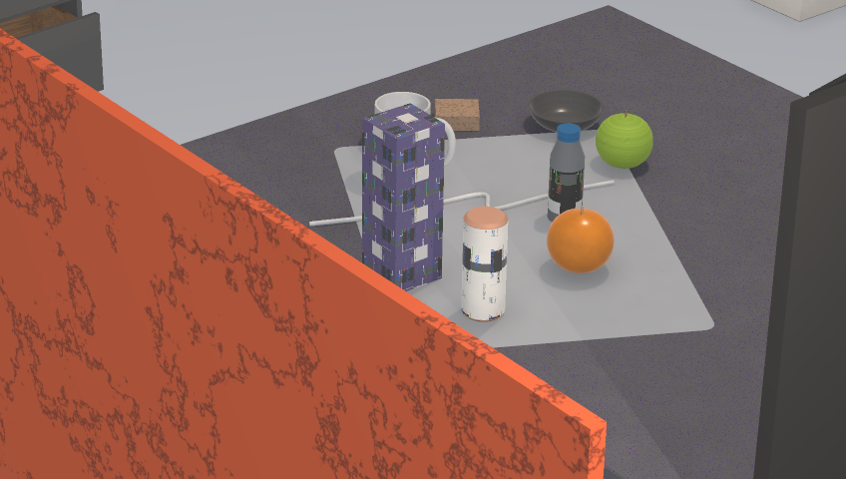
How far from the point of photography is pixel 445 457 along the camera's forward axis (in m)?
2.36

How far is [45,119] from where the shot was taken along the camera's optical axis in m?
2.84

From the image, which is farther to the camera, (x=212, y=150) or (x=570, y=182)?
(x=212, y=150)

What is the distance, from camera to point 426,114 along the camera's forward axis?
2.87 m

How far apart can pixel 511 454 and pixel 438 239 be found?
68.6 centimetres

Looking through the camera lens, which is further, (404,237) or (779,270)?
(404,237)

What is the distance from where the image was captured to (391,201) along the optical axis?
285.6 centimetres

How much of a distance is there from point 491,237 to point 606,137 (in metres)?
0.44

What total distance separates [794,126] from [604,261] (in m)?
0.77

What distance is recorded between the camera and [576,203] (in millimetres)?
3065

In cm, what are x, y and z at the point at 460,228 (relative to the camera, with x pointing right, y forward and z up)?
(4.8, 306.6, 1.5)

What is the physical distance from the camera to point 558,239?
2931mm

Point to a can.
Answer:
(484,263)

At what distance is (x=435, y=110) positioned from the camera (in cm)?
331.5

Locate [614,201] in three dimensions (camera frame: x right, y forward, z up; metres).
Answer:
(0.252, 3.136, 0.051)

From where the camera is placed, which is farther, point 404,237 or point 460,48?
point 460,48

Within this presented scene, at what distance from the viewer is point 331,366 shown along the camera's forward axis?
2484mm

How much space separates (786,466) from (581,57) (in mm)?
1259

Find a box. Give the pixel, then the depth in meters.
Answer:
(403, 196), 2.853 meters
